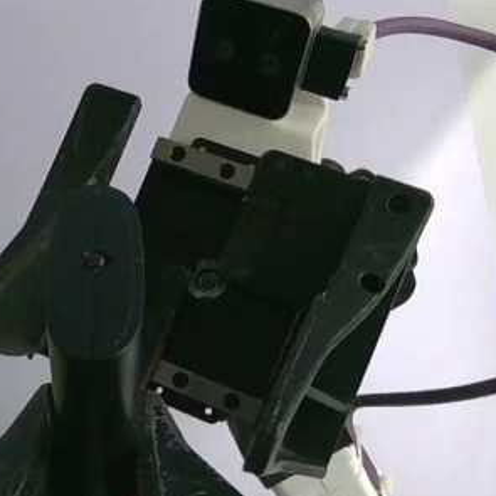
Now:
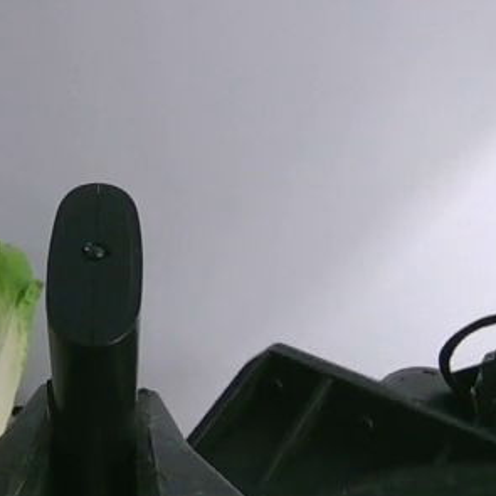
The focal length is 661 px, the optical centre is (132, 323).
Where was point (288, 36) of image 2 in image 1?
hidden
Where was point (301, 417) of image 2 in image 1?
moved
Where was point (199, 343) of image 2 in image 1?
hidden
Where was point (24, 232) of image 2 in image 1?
out of view
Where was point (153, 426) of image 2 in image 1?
on the gripper
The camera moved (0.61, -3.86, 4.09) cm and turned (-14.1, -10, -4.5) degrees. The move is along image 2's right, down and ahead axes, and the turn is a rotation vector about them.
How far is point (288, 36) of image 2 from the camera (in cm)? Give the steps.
Same point in image 1: hidden, so can't triangulate
Estimated depth ≈ 73.2 cm
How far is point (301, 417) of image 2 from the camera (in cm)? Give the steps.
Same point in image 1: it moved, so can't triangulate
Estimated depth ≈ 20.2 cm
